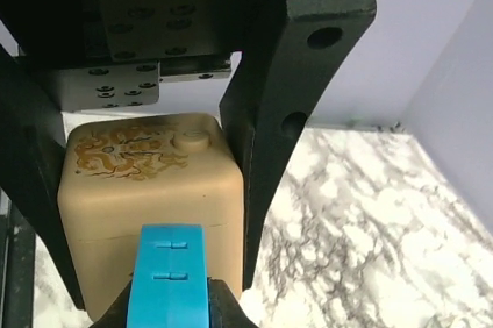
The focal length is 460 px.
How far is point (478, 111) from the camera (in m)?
0.78
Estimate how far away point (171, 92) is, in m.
0.79
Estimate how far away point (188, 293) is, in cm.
9.9
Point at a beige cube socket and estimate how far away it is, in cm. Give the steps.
Pixel: (136, 172)
Opposite edges: (64, 225), (242, 199)
Size in pixels = √((242 - 64)² + (225 - 199)²) = 180 px
Actual size ≈ 5.4 cm
Depth = focal length · actual size / size in pixels = 460 · 5.4 / 180 = 13.8 cm
